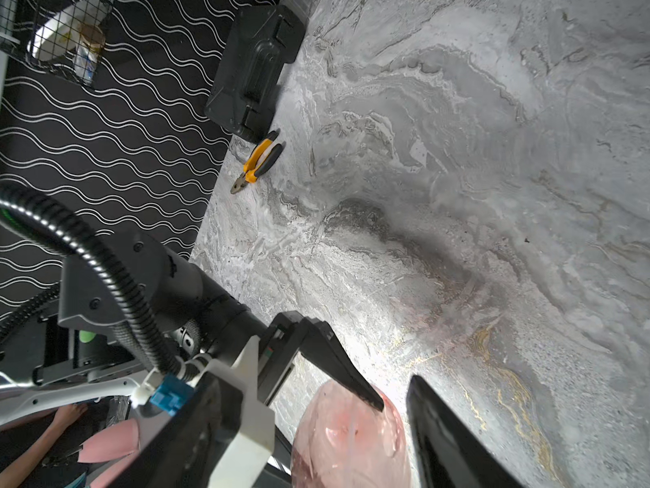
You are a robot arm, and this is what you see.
Q1. Please report the distance between the lens and pixel (336,44). Reply in plain English.
A1. About 47.3 cm.

Q2. Please report the distance between the lens and pixel (264,125). Reply in plain English.
A2. About 55.7 cm.

Q3. Please report the distance between the lens and pixel (525,367). Reply in plain English.
A3. About 27.6 cm.

Q4. Please report the distance between the lens and pixel (531,82). Reply in plain English.
A4. About 29.6 cm.

Q5. Please report the distance between the lens and pixel (177,111). Reply in plain English.
A5. About 61.7 cm.

Q6. Please report the distance between the lens and pixel (48,317). Reply in plain English.
A6. About 21.0 cm.

